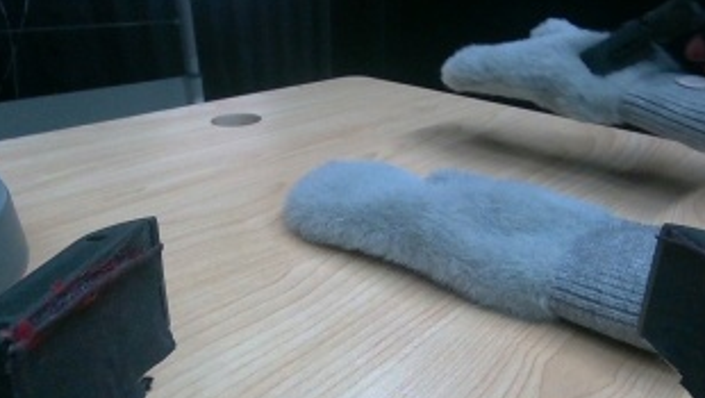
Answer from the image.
The surface at (590, 228) and the surface at (601, 358) sit about 5.5 cm from each other.
In the real scene, the surface at (540, 89) and the surface at (142, 355) are separated by 32.9 cm, point to point.
Of the surface at (142, 355) and the surface at (540, 89), the one sitting further away is the surface at (540, 89).
Measured from the camera, the surface at (590, 228) is 21.0 cm away.
The 3D distance between the surface at (251, 128) and the surface at (194, 237) comes to 21.2 cm.
Depth comparison of the surface at (492, 78) and the surface at (601, 358): the farther is the surface at (492, 78).
